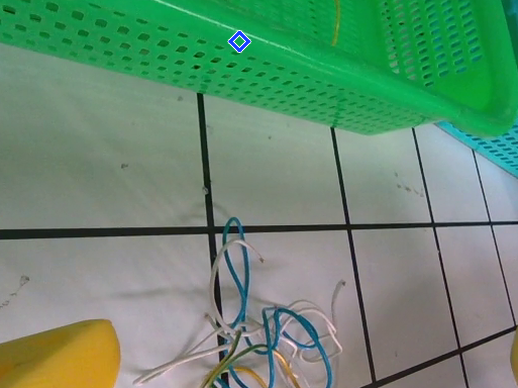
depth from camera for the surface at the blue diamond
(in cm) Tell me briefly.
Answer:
About 12.4 centimeters.
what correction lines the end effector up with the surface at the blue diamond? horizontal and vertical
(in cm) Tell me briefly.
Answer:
Roughly 2.3 centimeters left and 6.0 centimeters up.
